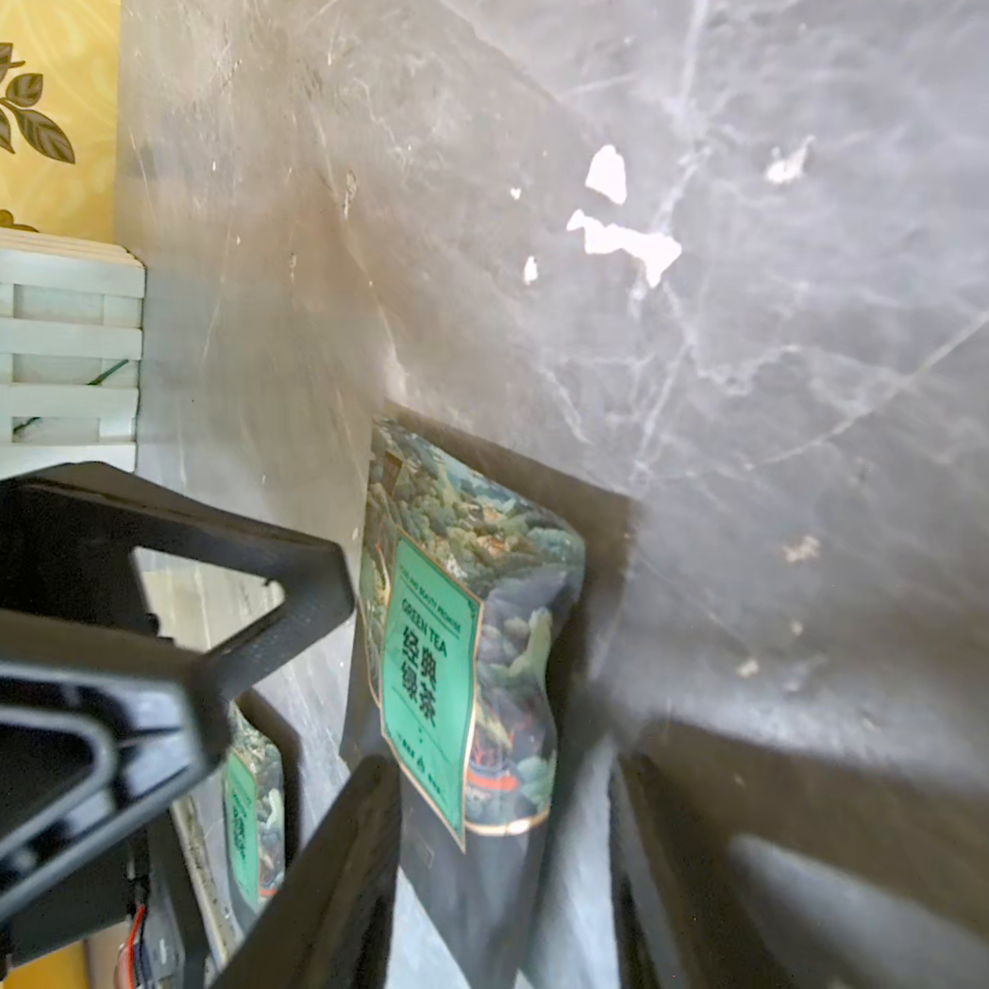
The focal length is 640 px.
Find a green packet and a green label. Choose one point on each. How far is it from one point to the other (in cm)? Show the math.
Green packet: at (471, 560), depth ≈ 12.0 cm
Green label: at (239, 784), depth ≈ 23.4 cm
Offset across the image ≈ 13.4 cm
Depth offset = 23.4 - 12.0 = 11.4 cm
Total distance = sqrt(offset across the image^2 + depth offset^2) = sqrt(13.4^2 + 11.4^2) = 17.6 cm
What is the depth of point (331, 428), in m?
0.187
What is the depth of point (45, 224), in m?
0.510
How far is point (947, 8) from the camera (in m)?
0.068
